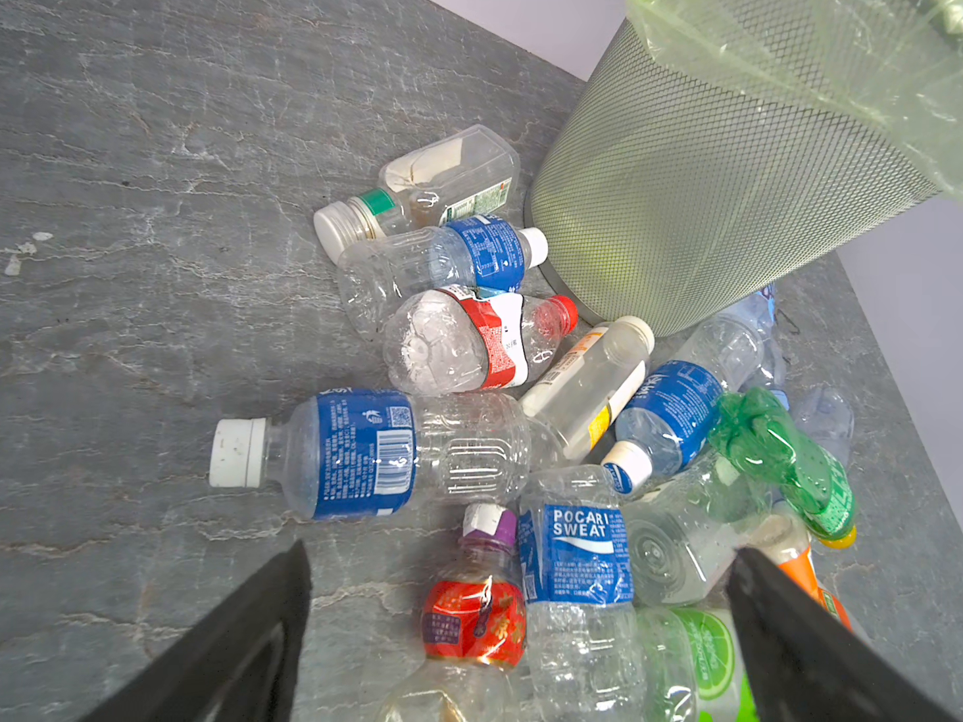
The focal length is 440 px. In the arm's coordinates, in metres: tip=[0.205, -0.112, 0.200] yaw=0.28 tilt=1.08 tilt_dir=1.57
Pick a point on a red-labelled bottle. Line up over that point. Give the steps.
Red-labelled bottle: at (473, 621)
Where the gripper would land: (337, 603)
Error right in the image ≈ 0.060 m
Error up in the image ≈ -0.008 m
Image right, in the arm's axes = (cos(yaw), sin(yaw)) = (cos(0.28), sin(0.28)) = (0.961, 0.276)
Image up, in the arm's axes = (-sin(yaw), cos(yaw)) = (-0.276, 0.961)
Move = error right × image right + error up × image up = 0.060 × (0.961, 0.276) + (-0.008) × (-0.276, 0.961) = (0.060, 0.009) m
New position = tip + move = (0.205, -0.112) + (0.060, 0.009) = (0.265, -0.103) m
Distance to move = √(0.060² + 0.009²) = 0.061 m
Already lined up (within 0.02 m)? 0.061 ≥ 0.02, so no
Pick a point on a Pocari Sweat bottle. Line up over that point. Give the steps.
Pocari Sweat bottle: at (578, 554)
Where the gripper would land: (337, 603)
Error right in the image ≈ 0.118 m
Error up in the image ≈ 0.022 m
Image right, in the arm's axes = (cos(yaw), sin(yaw)) = (cos(0.28), sin(0.28)) = (0.961, 0.276)
Image up, in the arm's axes = (-sin(yaw), cos(yaw)) = (-0.276, 0.961)
Move = error right × image right + error up × image up = 0.118 × (0.961, 0.276) + 0.022 × (-0.276, 0.961) = (0.107, 0.054) m
New position = tip + move = (0.205, -0.112) + (0.107, 0.054) = (0.312, -0.058) m
Distance to move = √(0.107² + 0.054²) = 0.120 m
Already lined up (within 0.02 m)? 0.120 ≥ 0.02, so no
